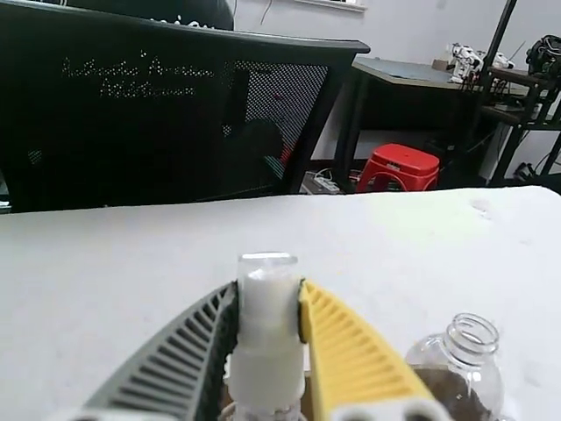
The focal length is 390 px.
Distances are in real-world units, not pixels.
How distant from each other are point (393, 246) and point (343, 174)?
5.642 feet

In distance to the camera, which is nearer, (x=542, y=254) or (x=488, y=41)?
(x=542, y=254)

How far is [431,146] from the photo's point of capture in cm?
210.6

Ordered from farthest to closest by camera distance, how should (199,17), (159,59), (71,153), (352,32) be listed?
(352,32), (199,17), (71,153), (159,59)

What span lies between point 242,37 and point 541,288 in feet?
1.30

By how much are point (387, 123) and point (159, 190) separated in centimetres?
166.8

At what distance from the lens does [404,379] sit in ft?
0.28

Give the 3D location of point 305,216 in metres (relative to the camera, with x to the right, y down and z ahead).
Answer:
(0.028, 0.006, 0.465)

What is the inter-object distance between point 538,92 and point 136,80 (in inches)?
61.40

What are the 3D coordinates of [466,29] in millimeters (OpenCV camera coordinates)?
(963, -943, 2063)

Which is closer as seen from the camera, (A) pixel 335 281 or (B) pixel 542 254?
(A) pixel 335 281

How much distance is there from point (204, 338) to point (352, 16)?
2059 millimetres

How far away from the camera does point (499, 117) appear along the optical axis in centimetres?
164.7

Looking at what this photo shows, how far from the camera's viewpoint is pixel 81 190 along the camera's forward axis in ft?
1.76

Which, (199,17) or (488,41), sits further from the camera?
(488,41)

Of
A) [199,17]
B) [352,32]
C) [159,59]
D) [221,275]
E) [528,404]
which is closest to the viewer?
[528,404]

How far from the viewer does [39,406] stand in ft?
0.75

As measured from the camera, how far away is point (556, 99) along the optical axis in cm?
154.6

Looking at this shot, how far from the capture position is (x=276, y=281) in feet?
0.39

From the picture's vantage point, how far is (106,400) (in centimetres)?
7.8

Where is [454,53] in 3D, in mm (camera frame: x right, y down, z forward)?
(813, -738, 1867)

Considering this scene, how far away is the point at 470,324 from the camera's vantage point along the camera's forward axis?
0.17 meters

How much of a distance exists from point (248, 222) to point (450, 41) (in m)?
2.09
